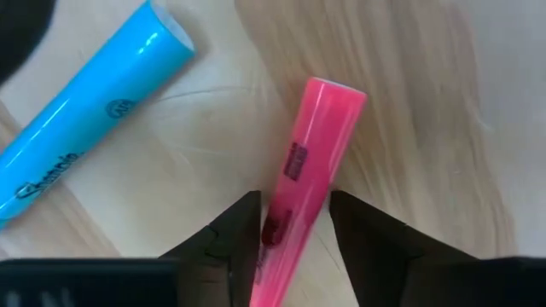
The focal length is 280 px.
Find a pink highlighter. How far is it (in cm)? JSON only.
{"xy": [333, 102], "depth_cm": 7.8}
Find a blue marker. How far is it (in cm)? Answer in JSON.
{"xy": [148, 49], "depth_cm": 7.0}
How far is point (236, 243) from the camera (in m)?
0.07
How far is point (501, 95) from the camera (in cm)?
8.8
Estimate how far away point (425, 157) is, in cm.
9.6
